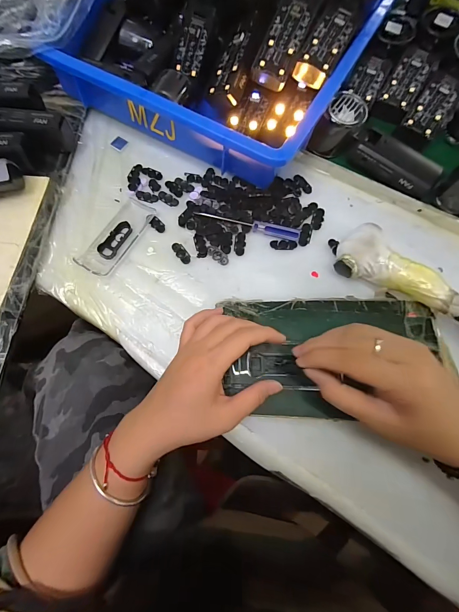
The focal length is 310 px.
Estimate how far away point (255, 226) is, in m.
0.350
